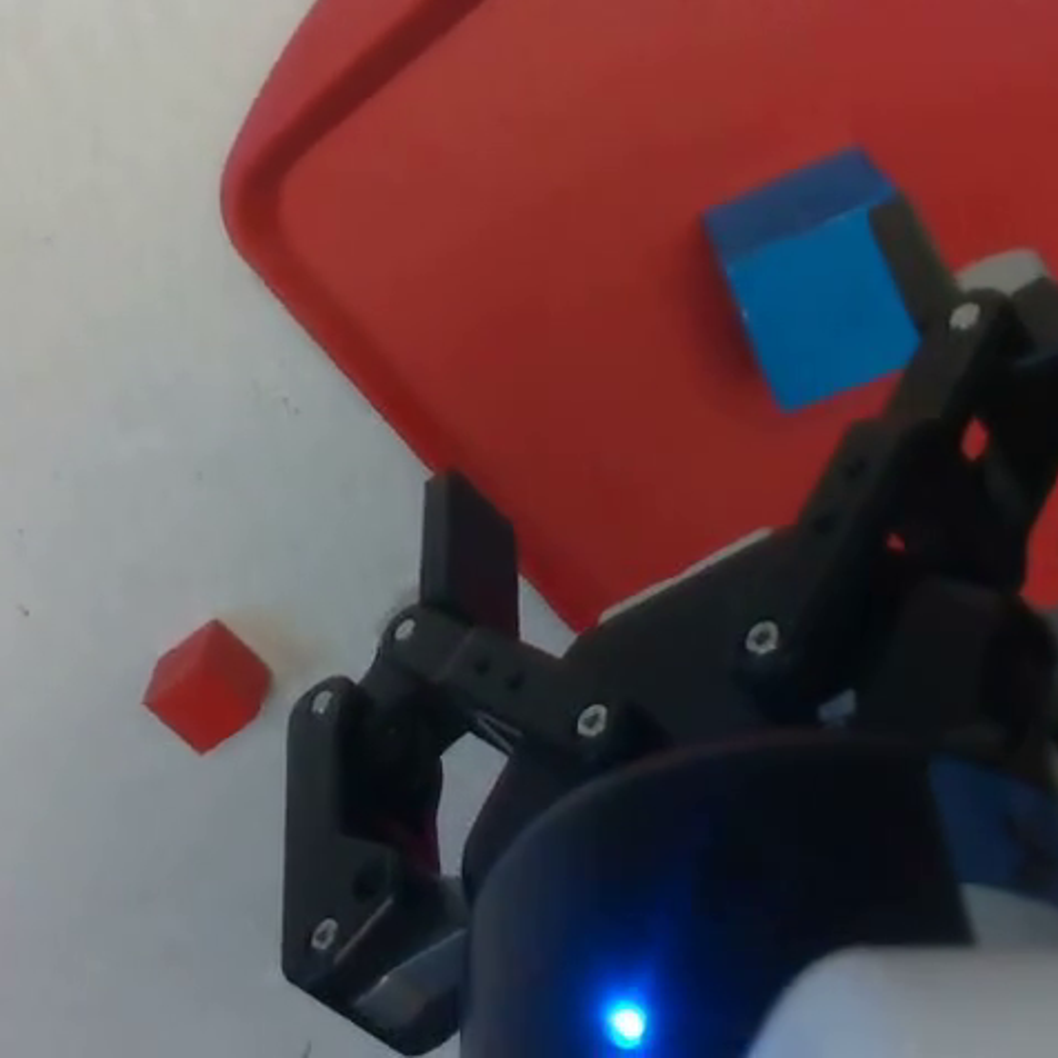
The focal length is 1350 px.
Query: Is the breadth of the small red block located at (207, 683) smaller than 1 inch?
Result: No
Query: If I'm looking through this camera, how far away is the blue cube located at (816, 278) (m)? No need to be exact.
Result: 0.37 metres
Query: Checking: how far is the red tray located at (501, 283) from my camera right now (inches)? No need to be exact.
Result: 17 inches
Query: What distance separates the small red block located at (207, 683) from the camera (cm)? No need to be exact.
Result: 47 centimetres
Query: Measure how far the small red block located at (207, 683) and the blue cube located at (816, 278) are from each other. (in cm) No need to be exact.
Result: 24 centimetres
